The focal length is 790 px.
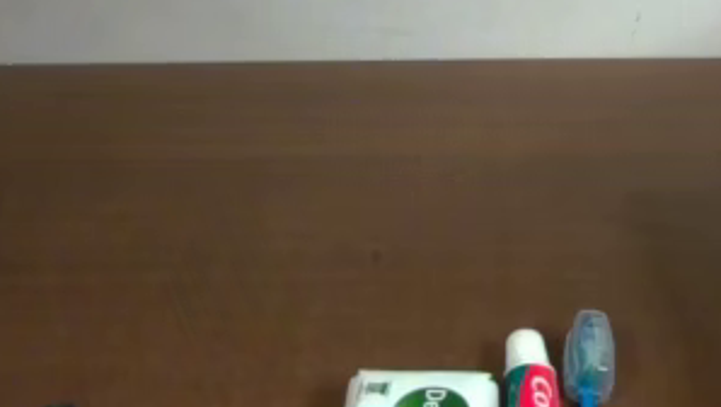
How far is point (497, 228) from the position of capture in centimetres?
42.0

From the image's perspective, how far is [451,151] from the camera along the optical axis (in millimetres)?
491

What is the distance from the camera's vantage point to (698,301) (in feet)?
1.17

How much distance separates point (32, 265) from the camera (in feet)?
1.39

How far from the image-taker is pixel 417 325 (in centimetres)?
36.2

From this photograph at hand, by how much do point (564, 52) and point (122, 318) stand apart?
0.38 m

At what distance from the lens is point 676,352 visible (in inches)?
13.09

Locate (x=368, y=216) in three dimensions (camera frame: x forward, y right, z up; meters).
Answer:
(0.439, 0.006, -0.007)

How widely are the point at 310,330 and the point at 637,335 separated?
148 mm

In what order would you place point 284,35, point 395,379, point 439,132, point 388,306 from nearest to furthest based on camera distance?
point 395,379 < point 388,306 < point 439,132 < point 284,35

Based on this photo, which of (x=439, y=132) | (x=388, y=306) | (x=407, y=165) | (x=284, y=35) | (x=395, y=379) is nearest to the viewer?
(x=395, y=379)

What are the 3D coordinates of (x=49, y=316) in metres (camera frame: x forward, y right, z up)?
(0.391, -0.141, -0.051)

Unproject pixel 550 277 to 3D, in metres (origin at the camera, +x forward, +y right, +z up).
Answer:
(0.381, 0.094, -0.036)

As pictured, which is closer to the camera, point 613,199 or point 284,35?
point 613,199

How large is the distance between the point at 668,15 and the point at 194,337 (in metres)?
0.42

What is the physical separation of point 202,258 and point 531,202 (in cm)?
17.9

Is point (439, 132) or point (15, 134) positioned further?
point (15, 134)

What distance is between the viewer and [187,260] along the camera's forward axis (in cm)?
41.8

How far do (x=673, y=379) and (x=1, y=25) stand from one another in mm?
548

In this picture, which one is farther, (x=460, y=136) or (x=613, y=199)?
(x=460, y=136)

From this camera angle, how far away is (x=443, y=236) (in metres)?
0.42

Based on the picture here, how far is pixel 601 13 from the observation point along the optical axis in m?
0.58

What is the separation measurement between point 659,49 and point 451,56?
164 mm
